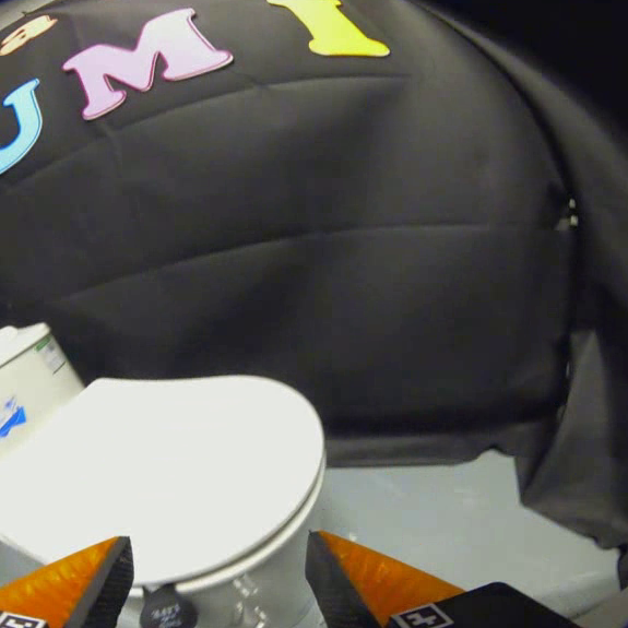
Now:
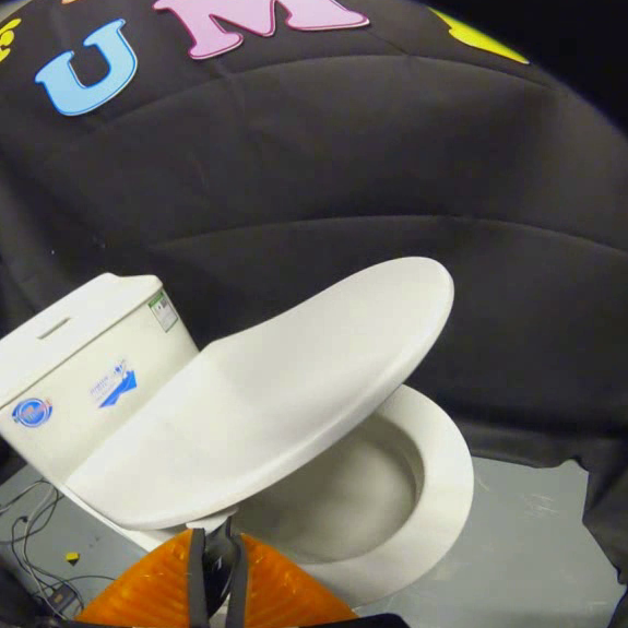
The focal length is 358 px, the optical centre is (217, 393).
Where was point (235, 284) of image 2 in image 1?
[121, 331]
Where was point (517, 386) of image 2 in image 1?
[405, 387]
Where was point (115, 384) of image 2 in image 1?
[6, 418]
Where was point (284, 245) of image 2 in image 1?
[159, 288]
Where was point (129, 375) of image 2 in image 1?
[19, 410]
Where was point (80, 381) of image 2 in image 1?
out of view
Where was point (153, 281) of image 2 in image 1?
[43, 327]
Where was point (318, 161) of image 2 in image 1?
[181, 207]
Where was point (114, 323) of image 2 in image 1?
[5, 363]
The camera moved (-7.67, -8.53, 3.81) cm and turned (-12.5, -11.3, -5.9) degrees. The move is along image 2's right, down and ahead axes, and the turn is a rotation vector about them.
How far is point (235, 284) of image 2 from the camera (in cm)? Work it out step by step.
Same point in image 1: (121, 331)
Lens distortion: too large to triangulate
Depth ≈ 73.1 cm
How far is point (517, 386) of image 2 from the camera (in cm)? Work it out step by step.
Same point in image 1: (405, 387)
Lens distortion: too large to triangulate
Depth ≈ 51.8 cm
